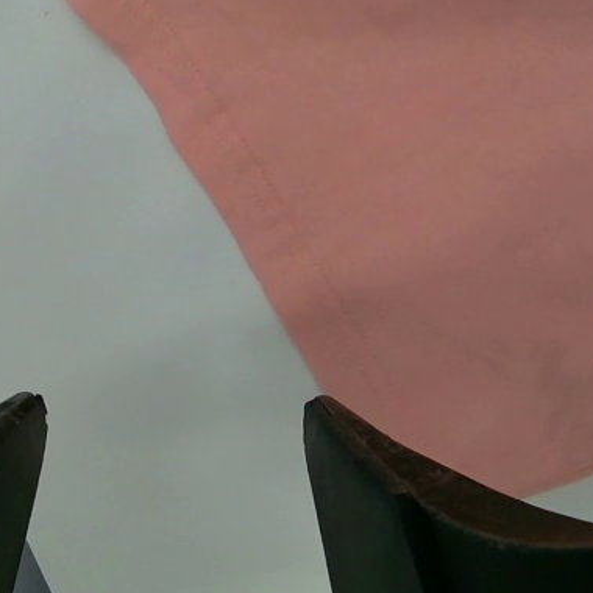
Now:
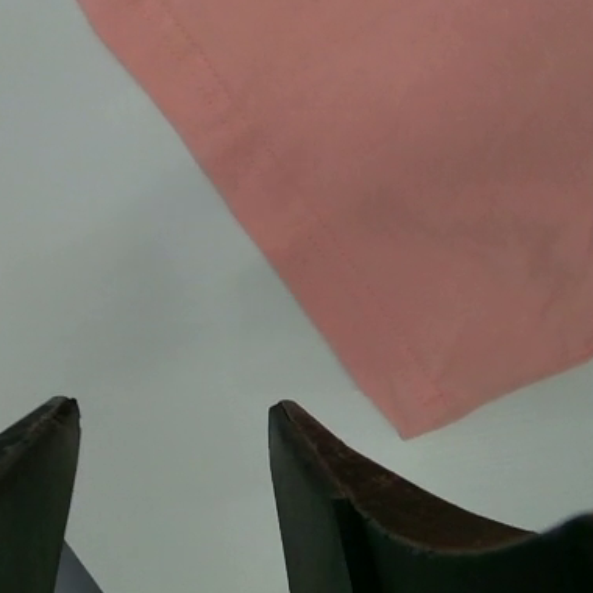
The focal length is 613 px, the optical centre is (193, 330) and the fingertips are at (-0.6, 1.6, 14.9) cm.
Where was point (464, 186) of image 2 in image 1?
[479, 299]
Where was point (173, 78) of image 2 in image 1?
[234, 185]
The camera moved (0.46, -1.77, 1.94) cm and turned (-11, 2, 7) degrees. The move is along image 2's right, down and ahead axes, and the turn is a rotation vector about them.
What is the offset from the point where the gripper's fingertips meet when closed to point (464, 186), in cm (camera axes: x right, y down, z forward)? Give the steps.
Same point in image 1: (479, 299)
Lens distortion: small
With the camera's turn undone = (479, 299) rotated by (11, -2, -7) degrees = (449, 146)
Parallax in y = 146 - 186 = -40 px
Pixels from centre = 146 - 330 = -184 px
Depth = (focal length * move down - pixels from centre * move ahead) / parallax = (613 * (-1.77) - (-184) * 1.94) / (-40) = (-1085.01 - (-356.96)) / (-40) = -728.05 / (-40) = 18.2 cm
Right of the camera = (x - centre x) * depth / focal length = (464 - 193) * 18.2 / 613 = 8.0 cm
Down from the camera = (y - centre y) * depth / focal length = (186 - 330) * 18.2 / 613 = -4.3 cm
Offset = (right, down, depth) - fingertips = (8.0, -4.3, 18.2) - (-0.6, 1.6, 14.9) = (8.6, -5.9, 3.3) cm
Would the fingertips close on that exact spot? no
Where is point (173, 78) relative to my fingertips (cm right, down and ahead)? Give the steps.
Same point in image 1: (234, 185)
Lens distortion: small
With the camera's turn undone = (234, 185) rotated by (11, -2, -7) degrees = (188, 51)
Parallax in y = 51 - 78 = -27 px
Pixels from centre = 51 - 330 = -279 px
Depth = (focal length * move down - pixels from centre * move ahead) / parallax = (613 * (-1.77) - (-279) * 1.94) / (-27) = (-1085.01 - (-541.26)) / (-27) = -543.75 / (-27) = 20.1 cm
Right of the camera = (x - centre x) * depth / focal length = (173 - 193) * 20.1 / 613 = -0.7 cm
Down from the camera = (y - centre y) * depth / focal length = (78 - 330) * 20.1 / 613 = -8.3 cm
Offset = (right, down, depth) - fingertips = (-0.7, -8.3, 20.1) - (-0.6, 1.6, 14.9) = (-0.1, -9.9, 5.2) cm
Would the fingertips close on that exact spot? no
